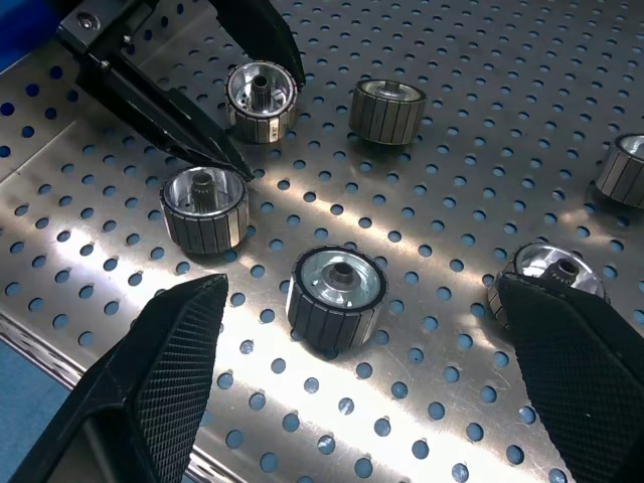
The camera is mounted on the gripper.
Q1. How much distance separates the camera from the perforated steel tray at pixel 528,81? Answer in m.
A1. approximately 0.286 m

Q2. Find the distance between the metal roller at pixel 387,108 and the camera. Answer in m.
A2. approximately 0.225 m

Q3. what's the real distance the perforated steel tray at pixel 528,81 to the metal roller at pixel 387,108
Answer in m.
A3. approximately 0.136 m

